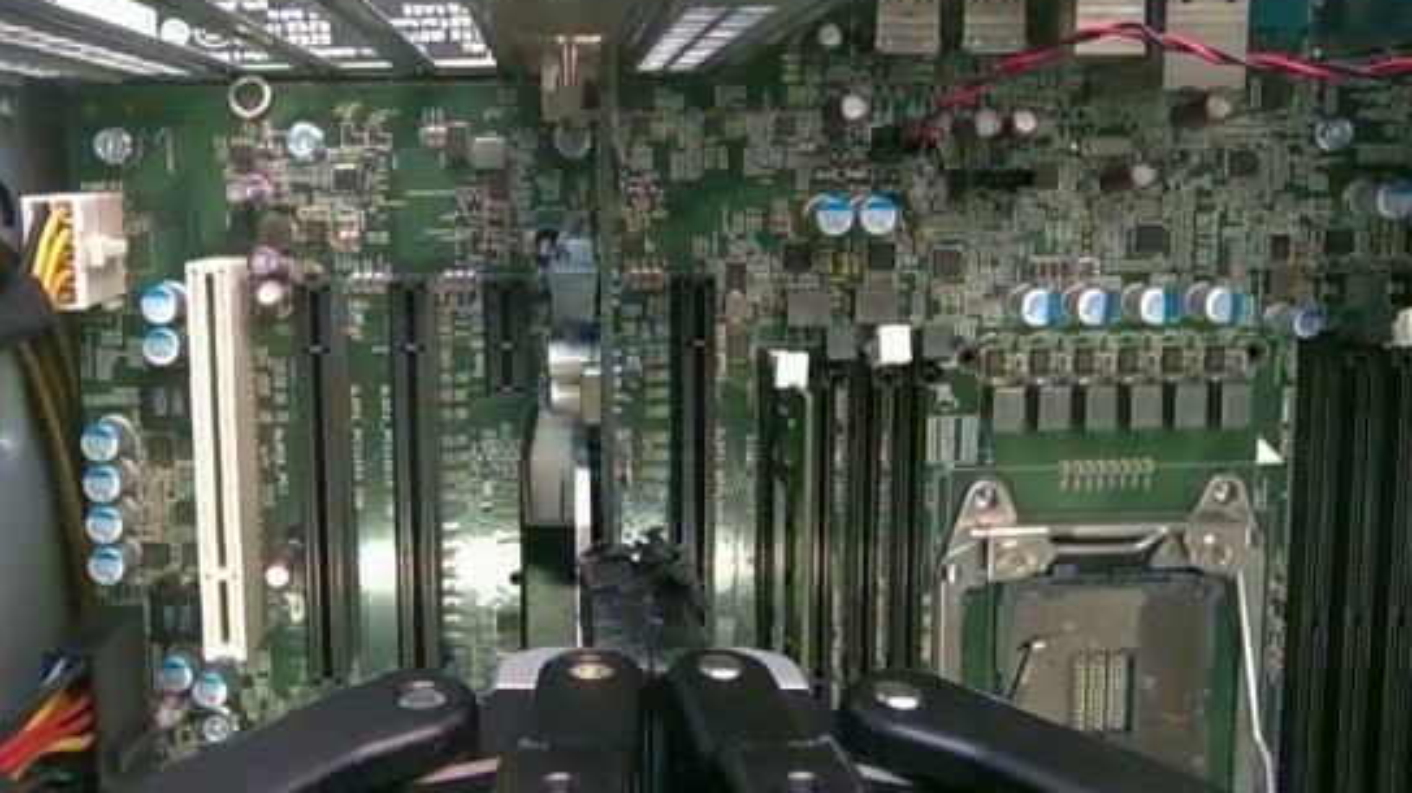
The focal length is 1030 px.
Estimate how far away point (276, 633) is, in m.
0.23
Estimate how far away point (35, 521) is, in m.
0.22
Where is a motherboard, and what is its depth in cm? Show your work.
Location: (940, 375)
Opposite edges: (85, 365), (1314, 412)
Span in pixels = √((1314 − 85)² + (412 − 365)²) = 1230 px
Physical span ≈ 27.7 cm
Distance = focal length × physical span / span in pixels = 1030 × 27.7 / 1230 = 23.2 cm
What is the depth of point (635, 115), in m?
0.22
